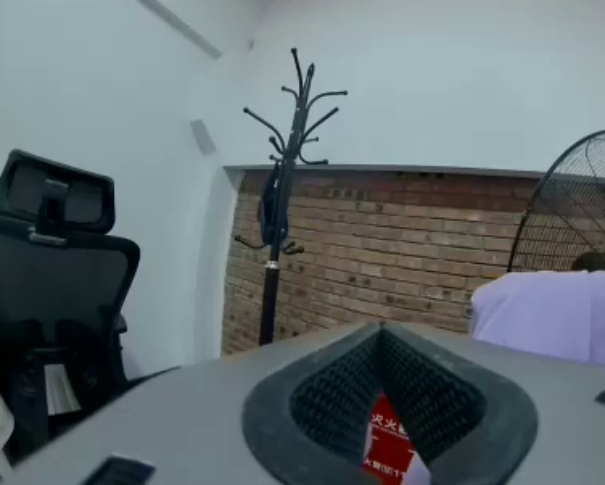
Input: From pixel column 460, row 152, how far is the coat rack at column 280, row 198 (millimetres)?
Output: It comes to 696 millimetres.
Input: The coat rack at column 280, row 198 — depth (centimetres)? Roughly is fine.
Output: Depth: 83 centimetres.
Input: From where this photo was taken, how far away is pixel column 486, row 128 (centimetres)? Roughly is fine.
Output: Roughly 68 centimetres.
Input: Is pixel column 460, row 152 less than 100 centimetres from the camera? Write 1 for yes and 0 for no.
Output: 1
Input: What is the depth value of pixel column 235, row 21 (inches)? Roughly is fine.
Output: The depth is 54 inches.
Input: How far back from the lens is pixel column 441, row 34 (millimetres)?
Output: 766 millimetres.
